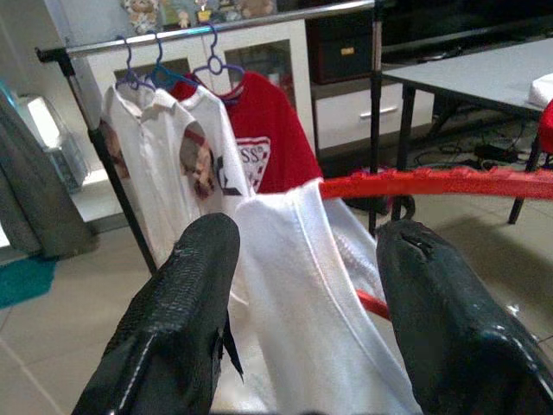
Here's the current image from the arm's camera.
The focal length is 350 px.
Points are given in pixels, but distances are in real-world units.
Judging from the image, how far is the point at (238, 136) from the point at (459, 310)? Answer: Best guess: 30.5 inches.
Is the point at (68, 61) nearer than 10 inches to the camera or not? (Y/N) Answer: N
What's the z-distance of the point at (140, 23) from the camera? Answer: I'd estimate 49.2 inches.
camera to the point at (220, 298) distance pls Answer: Estimated at 2.9 inches.
Please determine how far apart the point at (156, 207) and the point at (220, 298) are. Answer: Just about 33.1 inches.
checking depth order, the point at (459, 310) or the point at (156, 207) nearer the camera? Answer: Pretty sure it's the point at (459, 310).
Looking at this photo, would you say the point at (360, 362) is nearer to the camera than the point at (238, 136)? (Y/N) Answer: Y
